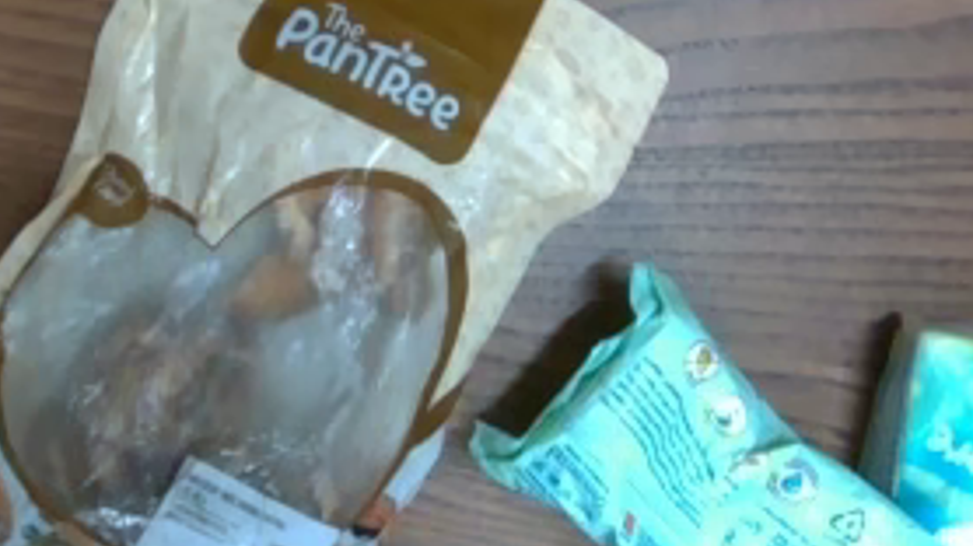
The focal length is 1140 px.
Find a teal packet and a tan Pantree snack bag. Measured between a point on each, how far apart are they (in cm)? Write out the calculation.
Teal packet: at (757, 544), depth ≈ 31.0 cm
Tan Pantree snack bag: at (369, 106), depth ≈ 30.5 cm
Gap across the image ≈ 16.0 cm
Depth gap = 31.0 - 30.5 = 0.5 cm
Distance = √(gap across the image² + depth gap²) = √(16.0² + 0.5²) = 16.0 cm
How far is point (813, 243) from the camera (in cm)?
33.5
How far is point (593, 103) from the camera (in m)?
0.32
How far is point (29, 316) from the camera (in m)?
0.32
